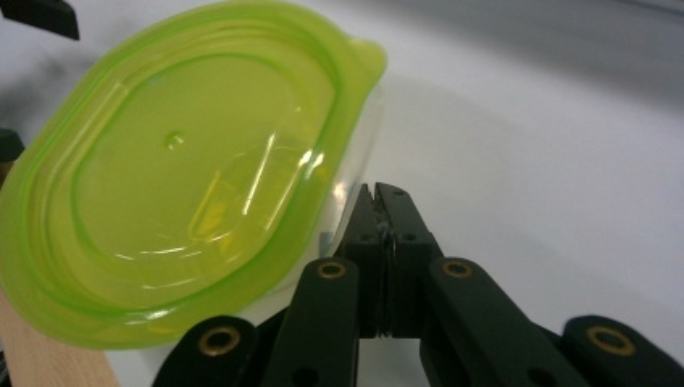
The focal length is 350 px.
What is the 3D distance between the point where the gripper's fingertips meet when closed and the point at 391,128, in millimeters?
54

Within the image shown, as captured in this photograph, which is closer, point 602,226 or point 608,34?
point 602,226

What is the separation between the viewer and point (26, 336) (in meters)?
0.16

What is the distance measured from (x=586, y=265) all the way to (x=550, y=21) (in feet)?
0.35

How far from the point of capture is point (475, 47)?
0.512 feet

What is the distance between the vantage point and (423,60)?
16.2 cm

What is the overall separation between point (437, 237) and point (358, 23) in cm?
12.5

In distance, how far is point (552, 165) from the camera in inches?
4.86

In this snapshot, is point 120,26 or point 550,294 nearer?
point 550,294

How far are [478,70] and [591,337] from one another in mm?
124

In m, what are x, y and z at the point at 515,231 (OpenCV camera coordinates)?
(0.059, 0.013, 0.118)

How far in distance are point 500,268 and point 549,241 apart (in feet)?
0.06

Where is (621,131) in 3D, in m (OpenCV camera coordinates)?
(0.099, -0.022, 0.122)

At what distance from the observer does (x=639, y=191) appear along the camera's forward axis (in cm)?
11.2

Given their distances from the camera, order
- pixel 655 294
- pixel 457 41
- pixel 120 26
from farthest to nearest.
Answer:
pixel 120 26
pixel 457 41
pixel 655 294

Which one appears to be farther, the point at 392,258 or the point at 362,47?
the point at 362,47

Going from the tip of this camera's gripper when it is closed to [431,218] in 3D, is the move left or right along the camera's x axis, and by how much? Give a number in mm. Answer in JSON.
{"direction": "right", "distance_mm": 24}

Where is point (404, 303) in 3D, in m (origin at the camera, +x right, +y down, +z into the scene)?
(0.014, 0.025, 0.079)

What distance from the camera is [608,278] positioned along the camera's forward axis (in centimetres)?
10.4

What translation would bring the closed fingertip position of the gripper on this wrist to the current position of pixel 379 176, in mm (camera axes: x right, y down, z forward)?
(7, -15, 27)

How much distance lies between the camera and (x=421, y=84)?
6.14 inches

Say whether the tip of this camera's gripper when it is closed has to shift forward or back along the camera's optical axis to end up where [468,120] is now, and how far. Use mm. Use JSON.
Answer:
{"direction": "forward", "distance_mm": 29}

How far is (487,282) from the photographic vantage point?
6.7 centimetres

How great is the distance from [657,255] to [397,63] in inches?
4.78

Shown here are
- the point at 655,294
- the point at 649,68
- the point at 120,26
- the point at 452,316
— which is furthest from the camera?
the point at 120,26

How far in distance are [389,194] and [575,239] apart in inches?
2.44

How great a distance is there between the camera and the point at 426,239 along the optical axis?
0.08 metres
